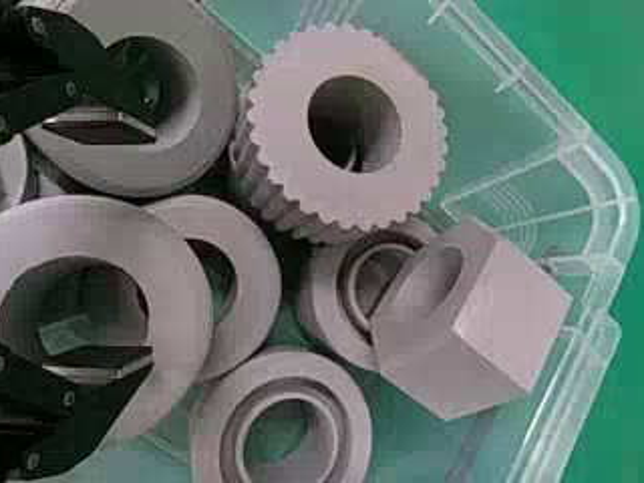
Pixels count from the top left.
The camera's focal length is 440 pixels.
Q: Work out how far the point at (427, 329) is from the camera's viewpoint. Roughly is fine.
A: 19 centimeters
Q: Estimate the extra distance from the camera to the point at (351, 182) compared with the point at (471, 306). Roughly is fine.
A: 3 centimeters
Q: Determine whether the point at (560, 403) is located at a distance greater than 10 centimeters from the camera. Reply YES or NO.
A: YES
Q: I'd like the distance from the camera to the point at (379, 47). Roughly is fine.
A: 22 centimeters
